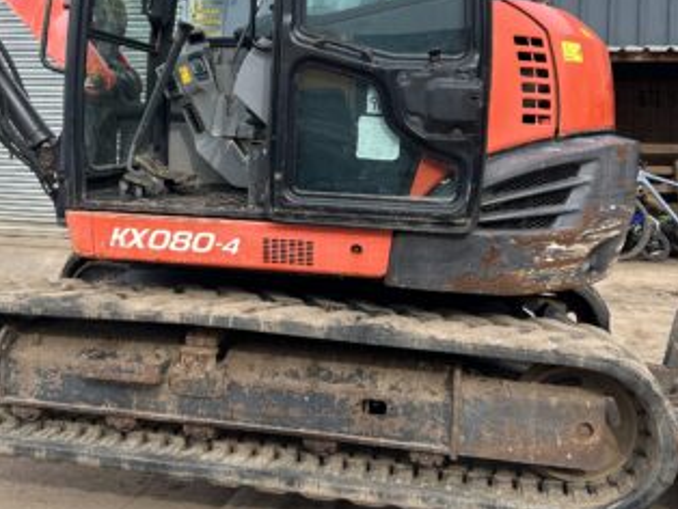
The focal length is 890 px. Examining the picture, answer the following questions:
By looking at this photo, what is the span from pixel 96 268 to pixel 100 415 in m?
0.82

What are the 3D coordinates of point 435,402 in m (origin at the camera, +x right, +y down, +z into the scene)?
(0.33, 0.51, 3.19)

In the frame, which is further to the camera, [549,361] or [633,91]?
[633,91]

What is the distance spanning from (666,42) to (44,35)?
975 centimetres

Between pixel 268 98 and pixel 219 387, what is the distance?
1075 millimetres

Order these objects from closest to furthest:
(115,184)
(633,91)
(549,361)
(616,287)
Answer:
(549,361)
(115,184)
(616,287)
(633,91)

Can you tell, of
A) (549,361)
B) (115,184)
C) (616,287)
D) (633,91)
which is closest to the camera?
(549,361)

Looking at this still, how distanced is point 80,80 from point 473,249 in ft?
5.41

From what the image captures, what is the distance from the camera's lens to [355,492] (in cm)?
311

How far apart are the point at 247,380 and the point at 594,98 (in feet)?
5.74

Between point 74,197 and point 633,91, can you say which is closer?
point 74,197

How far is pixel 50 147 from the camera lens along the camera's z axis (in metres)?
3.95

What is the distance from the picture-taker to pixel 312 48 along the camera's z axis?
3.11 m

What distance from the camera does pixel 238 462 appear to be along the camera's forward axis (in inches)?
127

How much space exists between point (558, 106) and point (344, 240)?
3.13 feet

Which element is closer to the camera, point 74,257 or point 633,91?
point 74,257

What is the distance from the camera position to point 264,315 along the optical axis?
3120 millimetres

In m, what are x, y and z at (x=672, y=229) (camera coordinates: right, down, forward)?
(3.91, -0.32, 10.85)

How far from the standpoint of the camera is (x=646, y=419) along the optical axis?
3.13 metres

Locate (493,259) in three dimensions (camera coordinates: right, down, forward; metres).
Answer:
(0.54, 0.01, 3.22)

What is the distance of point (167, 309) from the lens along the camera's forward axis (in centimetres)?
315

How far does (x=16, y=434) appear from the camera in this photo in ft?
11.0

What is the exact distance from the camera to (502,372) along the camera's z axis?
3.28 m
